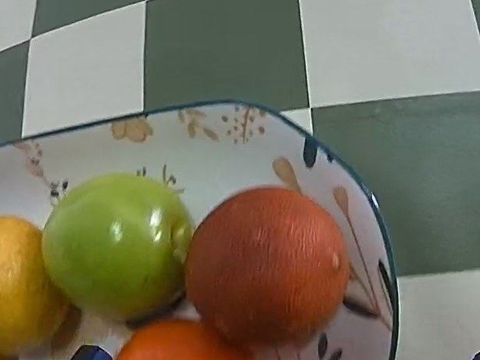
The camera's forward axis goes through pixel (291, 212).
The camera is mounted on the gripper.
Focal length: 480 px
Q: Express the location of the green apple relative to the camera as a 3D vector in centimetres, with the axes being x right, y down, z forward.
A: (-5.8, 1.0, 15.7)
